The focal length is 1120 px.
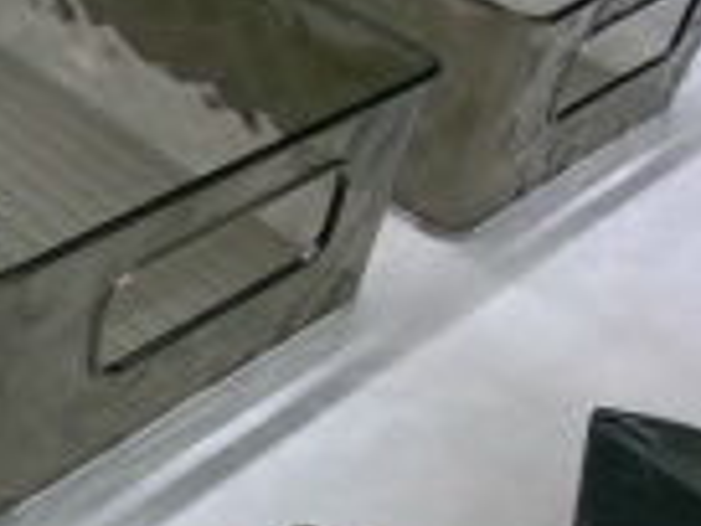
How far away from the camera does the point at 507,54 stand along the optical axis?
0.341 meters

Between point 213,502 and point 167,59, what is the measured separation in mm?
156

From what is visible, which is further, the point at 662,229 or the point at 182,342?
the point at 662,229

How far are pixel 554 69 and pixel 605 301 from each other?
0.072 metres

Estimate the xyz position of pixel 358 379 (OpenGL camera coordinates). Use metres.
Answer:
(0.001, -0.032, -0.318)

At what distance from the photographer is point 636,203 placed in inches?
16.58

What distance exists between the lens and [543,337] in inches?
13.84

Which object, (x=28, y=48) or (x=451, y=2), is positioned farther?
(x=28, y=48)

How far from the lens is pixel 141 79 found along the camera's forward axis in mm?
374

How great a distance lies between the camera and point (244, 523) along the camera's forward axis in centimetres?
26.8

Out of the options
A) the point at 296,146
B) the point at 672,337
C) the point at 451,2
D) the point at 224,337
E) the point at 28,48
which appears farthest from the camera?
the point at 28,48

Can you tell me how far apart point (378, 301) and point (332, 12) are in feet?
0.279

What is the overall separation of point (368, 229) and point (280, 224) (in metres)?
0.042

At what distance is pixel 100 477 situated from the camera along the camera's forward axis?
0.880 feet

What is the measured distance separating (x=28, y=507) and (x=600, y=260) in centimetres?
21.2

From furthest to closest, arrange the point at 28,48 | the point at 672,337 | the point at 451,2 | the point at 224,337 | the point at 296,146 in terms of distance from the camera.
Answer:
the point at 28,48, the point at 672,337, the point at 451,2, the point at 224,337, the point at 296,146

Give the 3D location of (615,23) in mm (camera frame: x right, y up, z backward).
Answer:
(77, 71, -379)

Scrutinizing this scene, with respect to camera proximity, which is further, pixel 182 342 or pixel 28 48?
pixel 28 48

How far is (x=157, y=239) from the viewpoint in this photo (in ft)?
0.777

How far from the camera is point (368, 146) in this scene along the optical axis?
0.293 meters

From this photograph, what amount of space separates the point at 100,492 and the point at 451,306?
132 millimetres

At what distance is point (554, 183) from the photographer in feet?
1.384

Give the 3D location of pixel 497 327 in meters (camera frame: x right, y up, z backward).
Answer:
(0.041, -0.020, -0.351)
